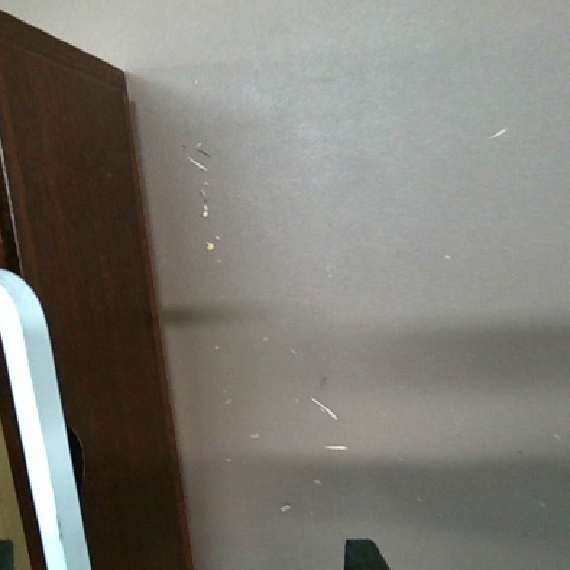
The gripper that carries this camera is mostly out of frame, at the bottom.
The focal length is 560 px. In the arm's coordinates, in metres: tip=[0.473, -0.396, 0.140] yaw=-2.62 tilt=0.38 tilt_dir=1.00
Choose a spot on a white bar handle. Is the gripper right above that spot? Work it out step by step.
White bar handle: at (3, 291)
Spot straight below the gripper: (288, 394)
Offset right in the picture ~ -0.046 m
Offset up in the picture ~ 0.079 m
Picture right, in the arm's axes = (cos(yaw), sin(yaw)) = (cos(-2.62), sin(-2.62)) = (-0.867, -0.498)
Picture up, in the arm's axes = (-sin(yaw), cos(yaw)) = (0.498, -0.867)
Move = offset right * picture right + offset up * picture up = -0.046 * (-0.867, -0.498) + 0.079 * (0.498, -0.867) = (0.079, -0.046) m
New position = tip + move = (0.473, -0.396) + (0.079, -0.046) = (0.552, -0.442) m
Distance to move = sqrt(0.079**2 + (-0.046)**2) = 0.091 m
Lined up (within 0.02 m)? 0.091 >= 0.02, so no
